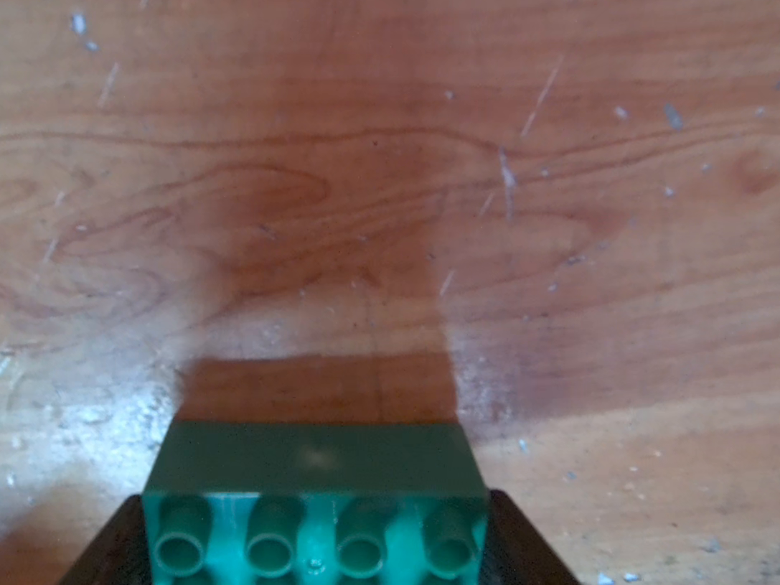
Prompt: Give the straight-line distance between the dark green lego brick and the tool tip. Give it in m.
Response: 0.010 m

